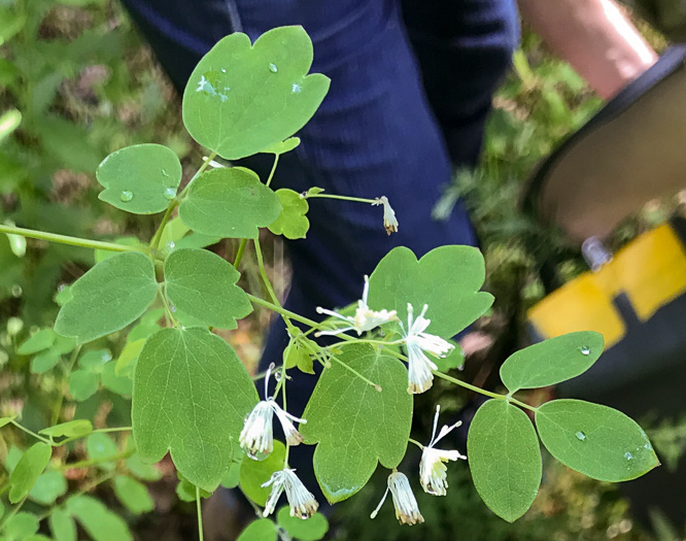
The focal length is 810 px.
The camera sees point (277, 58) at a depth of 16.7 centimetres.
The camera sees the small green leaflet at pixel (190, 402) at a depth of 16.0 centimetres.
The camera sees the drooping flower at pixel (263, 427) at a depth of 15.9 centimetres.
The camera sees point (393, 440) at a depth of 16.5 centimetres.
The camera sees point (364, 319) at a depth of 15.6 centimetres.
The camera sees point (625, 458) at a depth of 16.6 centimetres.
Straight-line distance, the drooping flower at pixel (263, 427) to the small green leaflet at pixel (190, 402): 1.5 centimetres.
